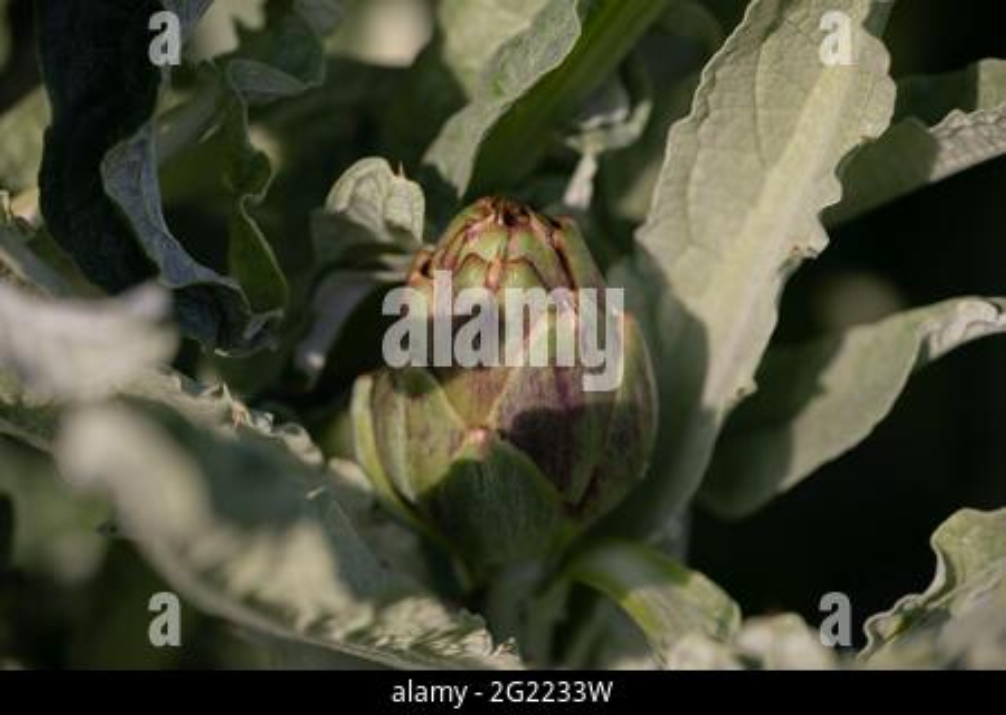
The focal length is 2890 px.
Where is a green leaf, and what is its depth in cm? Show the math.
Position in the image: (262, 541)
Endpoints: (70, 425), (513, 662)
Span in pixels = sqrt((513 - 70)^2 + (662 - 425)^2) = 502 px
Actual span: about 11.6 cm
Depth = focal length * actual span / span in pixels = 2890 * 11.6 / 502 = 66.8 cm
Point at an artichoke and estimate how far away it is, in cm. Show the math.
Position in the image: (506, 414)
Endpoints: (488, 561), (528, 208)
Span in pixels = sqrt((528 - 488)^2 + (561 - 208)^2) = 355 px
Actual span: about 9.8 cm
Depth = focal length * actual span / span in pixels = 2890 * 9.8 / 355 = 79.8 cm
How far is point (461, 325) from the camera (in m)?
0.783
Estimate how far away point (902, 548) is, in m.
1.052
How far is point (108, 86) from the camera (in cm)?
81.4
